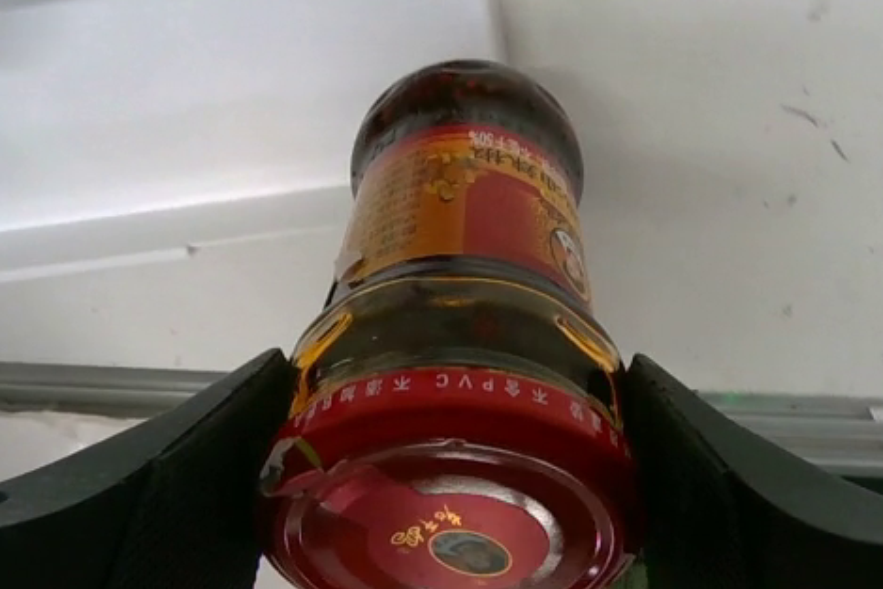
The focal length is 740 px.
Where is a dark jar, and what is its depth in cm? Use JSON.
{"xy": [449, 482], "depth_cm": 10.4}
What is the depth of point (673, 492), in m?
0.102
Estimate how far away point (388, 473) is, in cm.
10.2
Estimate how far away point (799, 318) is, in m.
0.334
